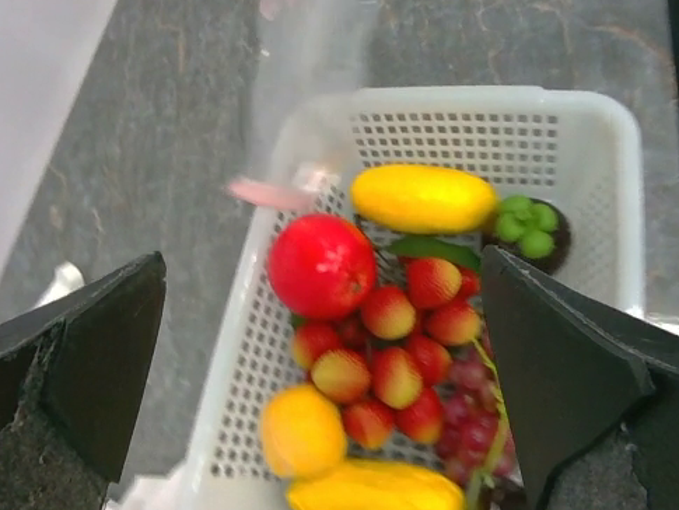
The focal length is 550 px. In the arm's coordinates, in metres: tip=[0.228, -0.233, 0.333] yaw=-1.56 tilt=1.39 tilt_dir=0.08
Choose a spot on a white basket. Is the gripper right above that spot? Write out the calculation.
White basket: pixel (563, 149)
Spot straight below the gripper: (474, 402)
Gap right in the image ≈ 0.092 m
Gap up in the image ≈ 0.173 m
Image right, in the arm's axes = (cos(yaw), sin(yaw)) = (cos(-1.56), sin(-1.56)) = (0.011, -1.000)
Image up, in the arm's axes = (-sin(yaw), cos(yaw)) = (1.000, 0.011)
Move = gap right × image right + gap up × image up = 0.092 × (0.011, -1.000) + 0.173 × (1.000, 0.011) = (0.174, -0.090) m
New position = tip + move = (0.228, -0.233) + (0.174, -0.090) = (0.402, -0.323) m
Length of the move = √(0.174² + (-0.090)²) = 0.196 m
Lined up (within 0.02 m)? 0.196 ≥ 0.02, so no
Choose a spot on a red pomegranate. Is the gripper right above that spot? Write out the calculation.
Red pomegranate: pixel (321, 264)
Spot straight below the gripper: (474, 402)
Gap right in the image ≈ -0.084 m
Gap up in the image ≈ 0.089 m
Image right, in the arm's axes = (cos(yaw), sin(yaw)) = (cos(-1.56), sin(-1.56)) = (0.011, -1.000)
Image up, in the arm's axes = (-sin(yaw), cos(yaw)) = (1.000, 0.011)
Move = gap right × image right + gap up × image up = -0.084 × (0.011, -1.000) + 0.089 × (1.000, 0.011) = (0.088, 0.085) m
New position = tip + move = (0.228, -0.233) + (0.088, 0.085) = (0.316, -0.148) m
Length of the move = √(0.088² + 0.085²) = 0.122 m
Lined up (within 0.02 m)? 0.122 ≥ 0.02, so no
